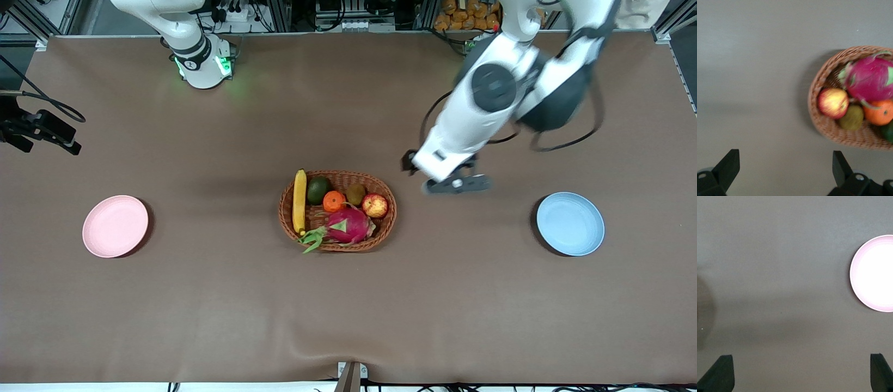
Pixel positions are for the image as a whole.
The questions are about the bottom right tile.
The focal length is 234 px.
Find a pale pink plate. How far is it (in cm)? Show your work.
Position in the image: (889, 273)
Opposite edges: (888, 235), (888, 311)
Span in pixels = 311 - 235 = 76 px
True span ≈ 19.8 cm
Depth = focal length × true span / span in pixels = 234 × 19.8 / 76 = 61.0 cm
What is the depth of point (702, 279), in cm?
63.1
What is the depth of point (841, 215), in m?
0.611
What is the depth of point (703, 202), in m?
0.620
